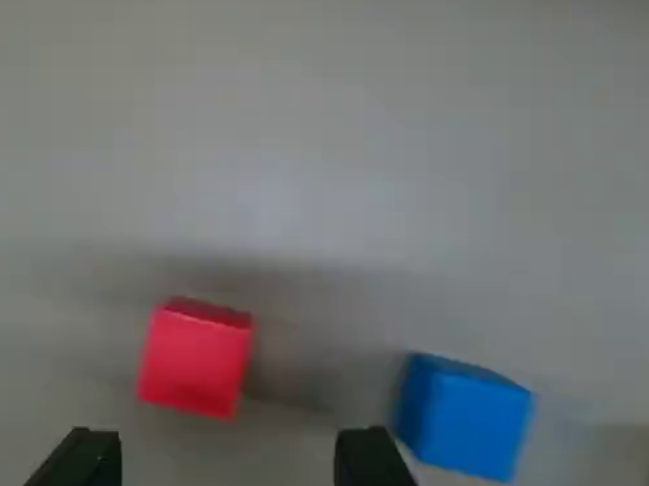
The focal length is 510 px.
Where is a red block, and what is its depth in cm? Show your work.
Location: (197, 352)
Edge pixels: (147, 346), (245, 367)
Span in the image = √((245 − 147)² + (367 − 346)²) = 100 px
True span ≈ 5.0 cm
Distance = focal length × true span ÷ span in the image = 510 × 5.0 ÷ 100 = 25.5 cm
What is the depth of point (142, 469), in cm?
30.5
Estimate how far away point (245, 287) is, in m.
0.295
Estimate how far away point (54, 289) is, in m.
0.297
